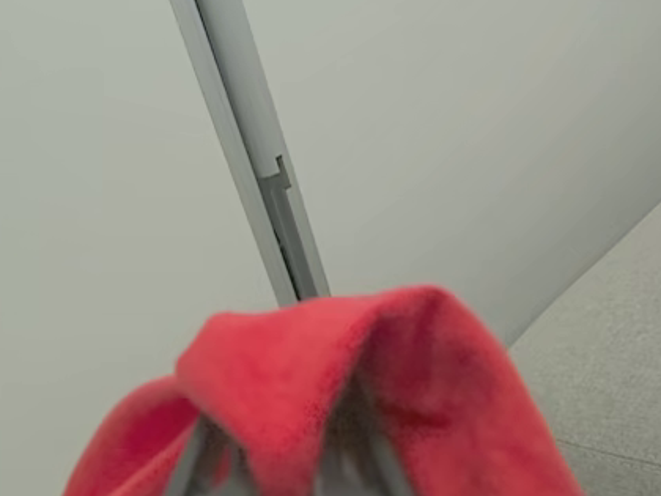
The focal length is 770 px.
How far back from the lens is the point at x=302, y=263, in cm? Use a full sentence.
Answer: Measured from the camera, the point at x=302, y=263 is 80.8 cm away.
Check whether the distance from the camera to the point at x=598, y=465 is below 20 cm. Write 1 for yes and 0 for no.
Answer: 0
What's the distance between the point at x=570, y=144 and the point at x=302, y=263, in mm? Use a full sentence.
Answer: The distance separating the point at x=570, y=144 and the point at x=302, y=263 is roughly 558 mm.
